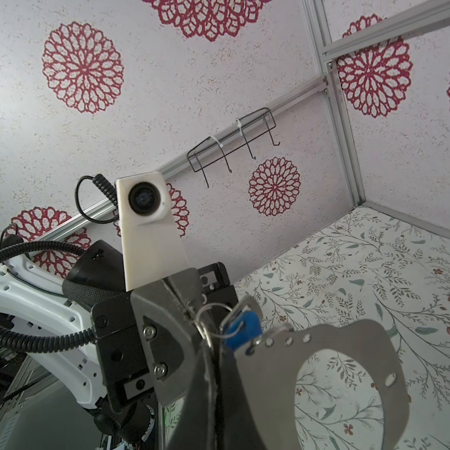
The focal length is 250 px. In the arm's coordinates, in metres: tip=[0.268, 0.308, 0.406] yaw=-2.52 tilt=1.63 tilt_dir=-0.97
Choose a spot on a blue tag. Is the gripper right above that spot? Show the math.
Blue tag: at (250, 332)
Where the gripper would land: below the image
Offset right in the image ≈ 0.014 m
Offset up in the image ≈ 0.014 m
Image right, in the arm's axes = (cos(yaw), sin(yaw)) = (cos(-2.52), sin(-2.52)) = (-0.813, -0.582)
Image up, in the arm's axes = (-sin(yaw), cos(yaw)) = (0.582, -0.813)
Move = offset right · image right + offset up · image up = 0.014 · (-0.813, -0.582) + 0.014 · (0.582, -0.813) = (-0.003, -0.020) m
Target = tip + move = (0.268, 0.308) + (-0.003, -0.020) = (0.265, 0.288) m
Distance to move = √((-0.003)² + (-0.020)²) = 0.02022 m
Lined up (within 0.02 m)? 0.02022 ≥ 0.02, so no
